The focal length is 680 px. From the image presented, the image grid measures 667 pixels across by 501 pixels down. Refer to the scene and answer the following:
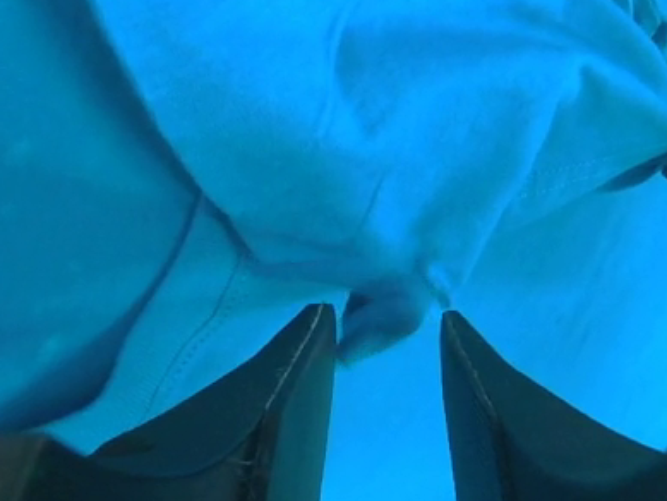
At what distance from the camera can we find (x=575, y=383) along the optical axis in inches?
13.25

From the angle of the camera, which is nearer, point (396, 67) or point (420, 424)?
point (396, 67)

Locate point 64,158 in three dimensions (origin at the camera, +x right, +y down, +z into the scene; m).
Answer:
(-0.051, -0.018, 0.132)

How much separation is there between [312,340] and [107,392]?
0.063 meters

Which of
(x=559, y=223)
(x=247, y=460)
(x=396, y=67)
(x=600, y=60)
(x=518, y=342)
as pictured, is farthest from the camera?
(x=518, y=342)

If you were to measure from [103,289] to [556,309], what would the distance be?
19.8 centimetres

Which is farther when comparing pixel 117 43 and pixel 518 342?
pixel 518 342

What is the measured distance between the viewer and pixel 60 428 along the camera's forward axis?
15.4cm

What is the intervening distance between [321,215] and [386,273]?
0.026 metres

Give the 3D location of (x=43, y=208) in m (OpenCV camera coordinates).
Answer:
(-0.056, -0.008, 0.134)

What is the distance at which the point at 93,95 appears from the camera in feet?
0.423

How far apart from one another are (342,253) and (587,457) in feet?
0.341

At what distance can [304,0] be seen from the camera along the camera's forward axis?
0.140 m

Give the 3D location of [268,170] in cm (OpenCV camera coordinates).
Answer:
(-1.4, -1.7, 14.8)

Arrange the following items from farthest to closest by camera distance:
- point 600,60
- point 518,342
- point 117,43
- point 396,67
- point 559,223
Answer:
1. point 518,342
2. point 559,223
3. point 600,60
4. point 396,67
5. point 117,43

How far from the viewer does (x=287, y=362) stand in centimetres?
10.8

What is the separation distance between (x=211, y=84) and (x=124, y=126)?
0.019m

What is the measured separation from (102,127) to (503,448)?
9.8 centimetres

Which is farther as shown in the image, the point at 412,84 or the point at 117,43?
the point at 412,84

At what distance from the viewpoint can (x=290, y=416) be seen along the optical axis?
9.1 centimetres

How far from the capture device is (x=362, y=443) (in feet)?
0.797

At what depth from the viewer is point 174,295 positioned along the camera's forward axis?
0.528 feet

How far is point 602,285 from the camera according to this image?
11.77 inches
